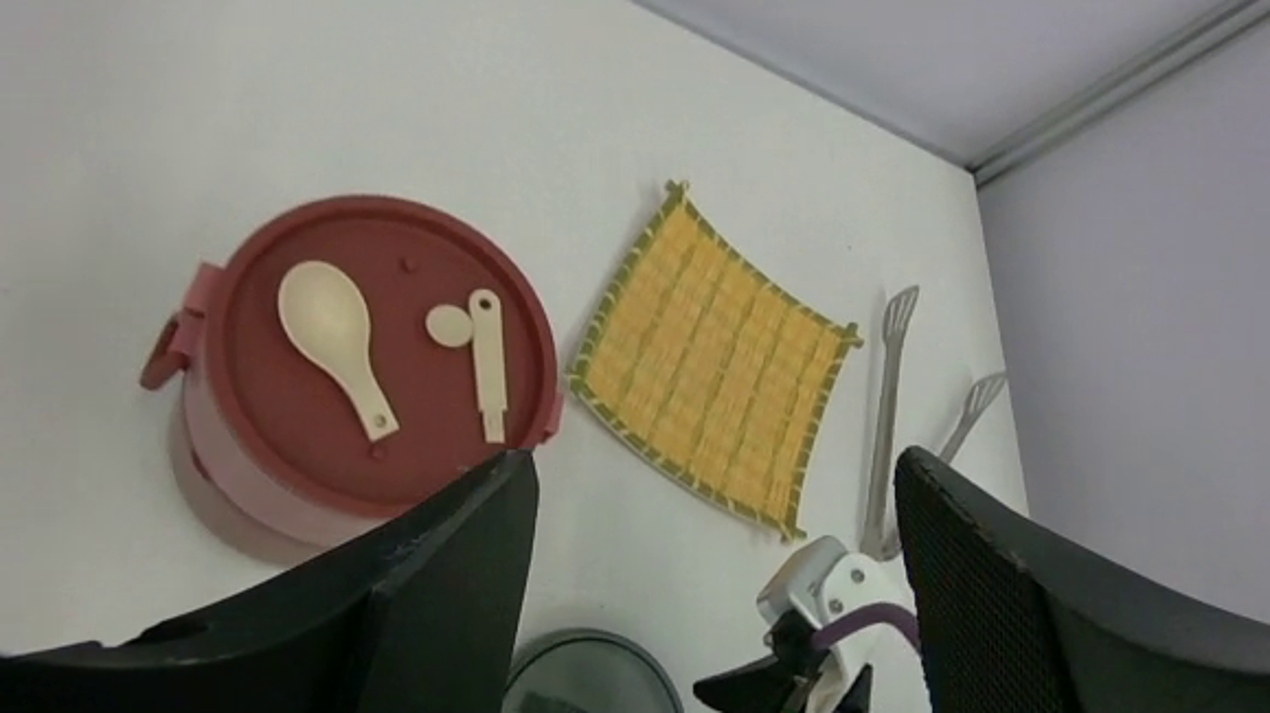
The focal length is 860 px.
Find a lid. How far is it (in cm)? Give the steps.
Position in the image: (413, 259)
Edge pixels: (229, 420), (521, 272)
Size in the image = √((521 - 229)² + (420 - 272)²) = 327 px
Physical size ≈ 14.0 cm
Distance from the camera = focal length · physical size / size in the image = 860 · 14.0 / 327 = 36.8 cm
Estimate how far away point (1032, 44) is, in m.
0.868
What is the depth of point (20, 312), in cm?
42.7
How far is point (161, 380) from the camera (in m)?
0.376
